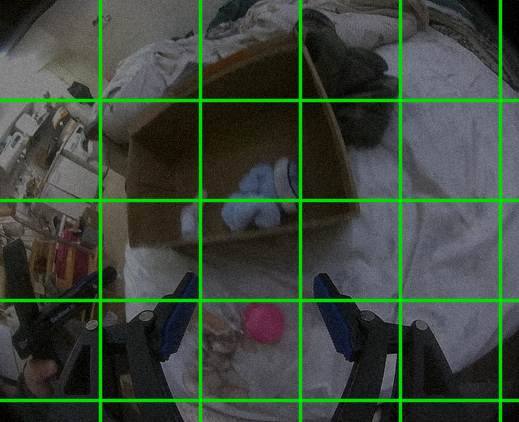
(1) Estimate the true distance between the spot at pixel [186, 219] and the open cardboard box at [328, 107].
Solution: 22.6 cm
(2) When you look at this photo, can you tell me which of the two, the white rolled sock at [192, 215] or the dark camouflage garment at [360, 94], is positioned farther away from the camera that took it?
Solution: the white rolled sock
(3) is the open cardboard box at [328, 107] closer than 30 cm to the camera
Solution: yes
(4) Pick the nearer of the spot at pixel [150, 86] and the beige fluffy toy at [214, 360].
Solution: the beige fluffy toy at [214, 360]
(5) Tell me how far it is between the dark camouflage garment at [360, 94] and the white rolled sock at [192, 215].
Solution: 28.7 cm
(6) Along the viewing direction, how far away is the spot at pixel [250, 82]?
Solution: 19.5 cm
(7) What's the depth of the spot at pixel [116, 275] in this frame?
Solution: 19.2 cm
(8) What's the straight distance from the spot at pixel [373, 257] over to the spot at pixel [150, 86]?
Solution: 68.1 cm
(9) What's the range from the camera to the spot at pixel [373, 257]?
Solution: 19.0 cm
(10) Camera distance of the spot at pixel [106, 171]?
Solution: 221.3 cm
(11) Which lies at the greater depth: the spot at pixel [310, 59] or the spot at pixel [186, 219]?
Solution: the spot at pixel [186, 219]
